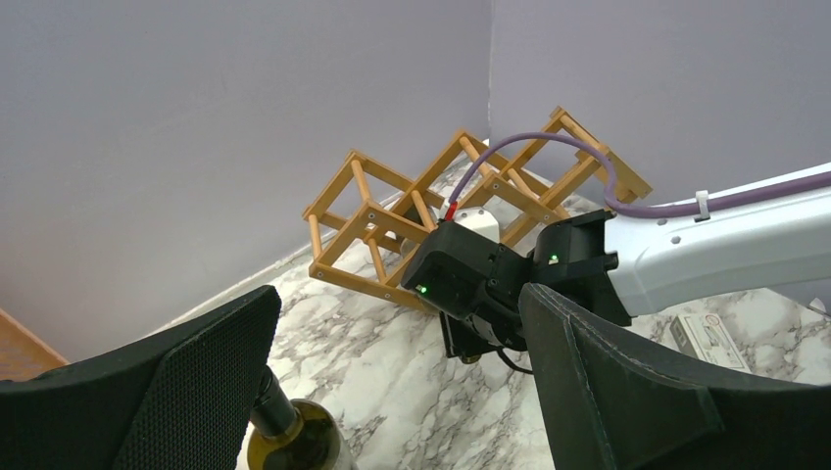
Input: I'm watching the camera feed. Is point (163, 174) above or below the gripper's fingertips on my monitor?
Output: above
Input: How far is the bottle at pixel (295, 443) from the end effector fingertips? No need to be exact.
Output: roughly 23 centimetres
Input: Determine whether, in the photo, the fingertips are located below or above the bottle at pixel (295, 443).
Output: above
